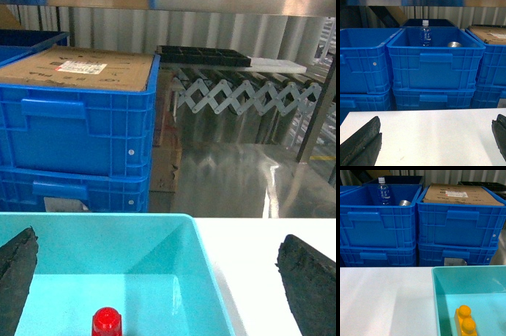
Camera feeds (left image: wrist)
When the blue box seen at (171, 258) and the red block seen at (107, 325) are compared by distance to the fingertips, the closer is the red block.
